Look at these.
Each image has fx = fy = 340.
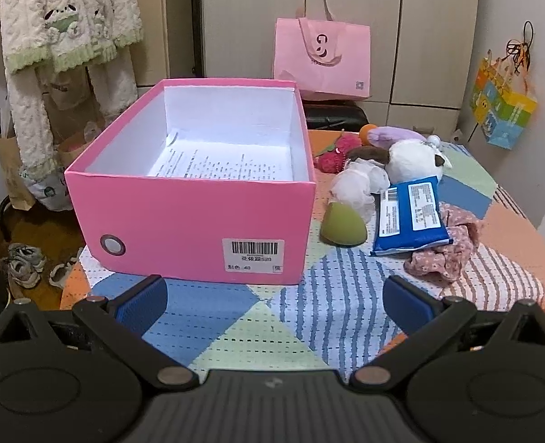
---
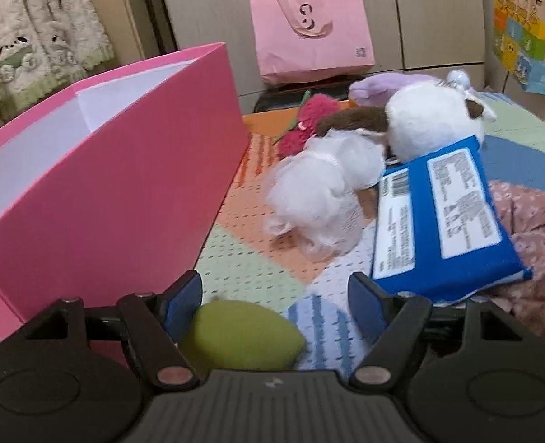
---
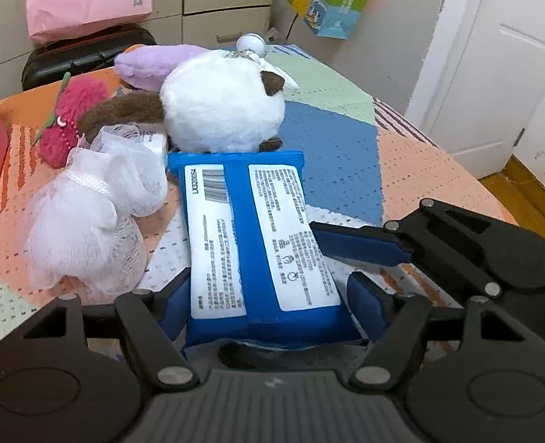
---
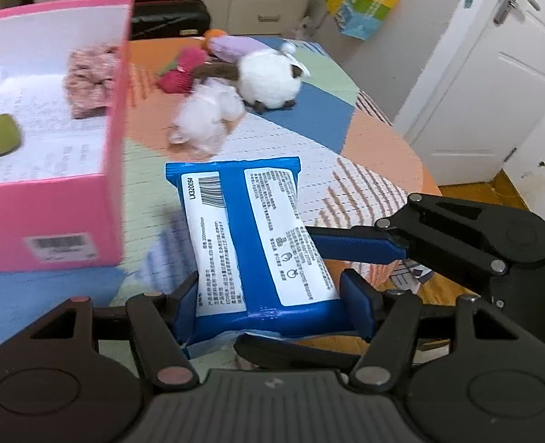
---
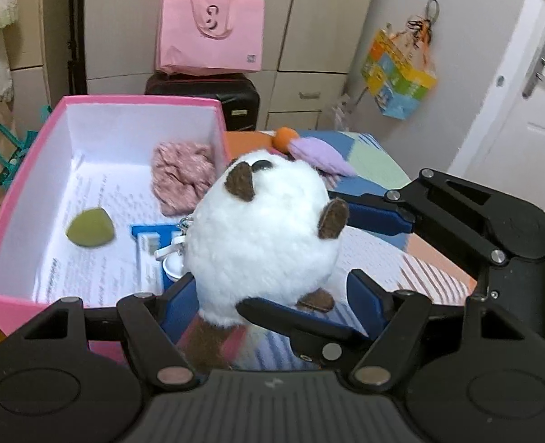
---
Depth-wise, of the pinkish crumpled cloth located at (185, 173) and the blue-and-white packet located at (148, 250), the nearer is the blue-and-white packet.
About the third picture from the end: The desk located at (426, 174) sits 25.0 centimeters from the camera.
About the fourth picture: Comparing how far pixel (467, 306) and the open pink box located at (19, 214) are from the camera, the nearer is pixel (467, 306).
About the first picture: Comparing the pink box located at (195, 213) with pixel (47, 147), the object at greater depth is pixel (47, 147).
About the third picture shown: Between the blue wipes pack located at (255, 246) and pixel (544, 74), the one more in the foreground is the blue wipes pack located at (255, 246).
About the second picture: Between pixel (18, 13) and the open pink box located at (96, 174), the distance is 92.1 centimeters.
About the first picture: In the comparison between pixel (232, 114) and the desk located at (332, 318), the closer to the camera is the desk located at (332, 318).
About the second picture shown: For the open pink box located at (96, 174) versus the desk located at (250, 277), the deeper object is the desk.
